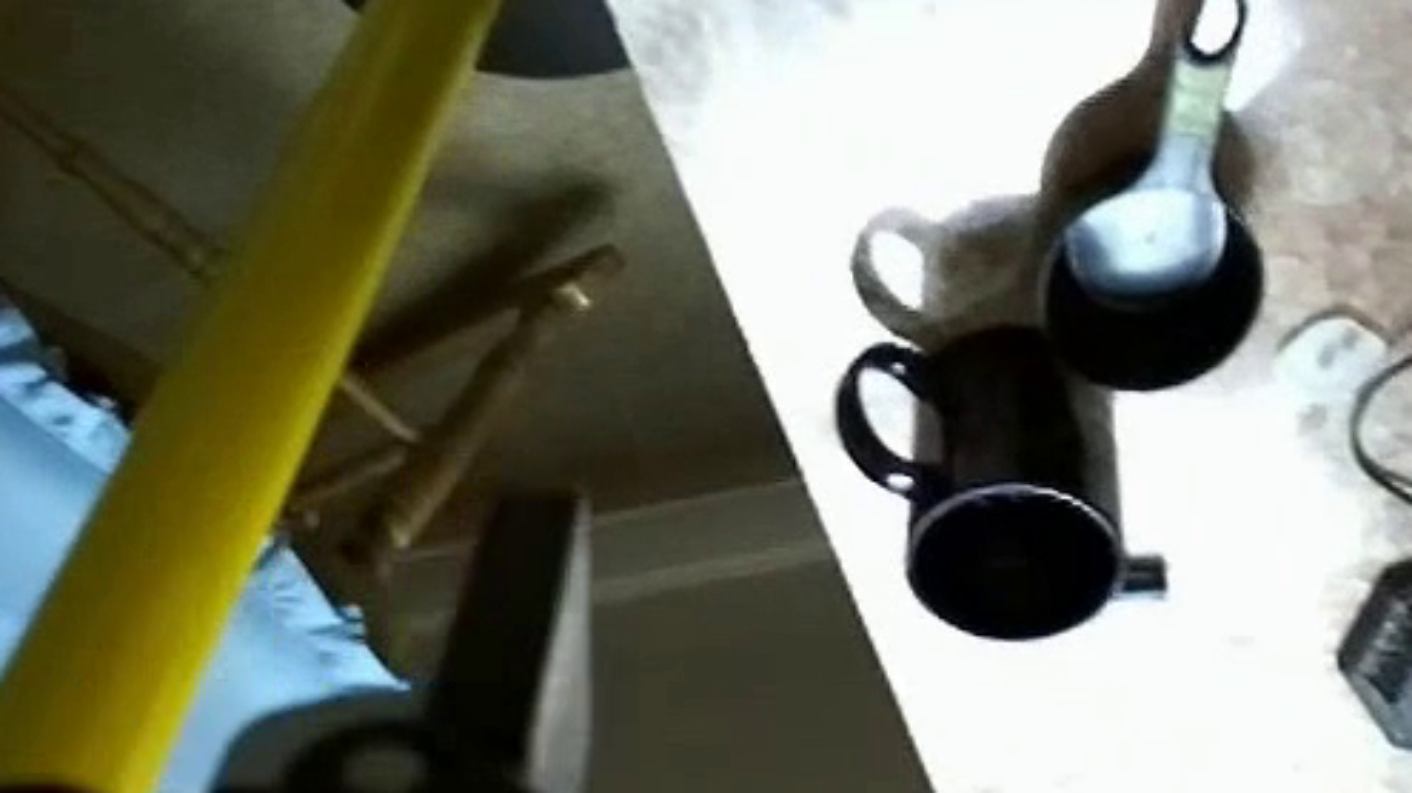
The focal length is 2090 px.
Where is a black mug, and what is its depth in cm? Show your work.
Pixel: (1016, 534)
Opposite edges: (929, 351), (1060, 627)
Apparent size = sqrt((1060 - 929)^2 + (627 - 351)^2) = 306 px
Real size: about 11.7 cm
Distance = focal length * real size / apparent size = 2090 * 11.7 / 306 = 79.9 cm
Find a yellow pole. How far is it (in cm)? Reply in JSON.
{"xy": [78, 728], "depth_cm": 66.7}
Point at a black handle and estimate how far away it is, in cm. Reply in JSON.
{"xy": [888, 357], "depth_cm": 81.0}
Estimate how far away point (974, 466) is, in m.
0.76
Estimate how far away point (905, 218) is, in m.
0.79
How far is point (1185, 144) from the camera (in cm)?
71.7
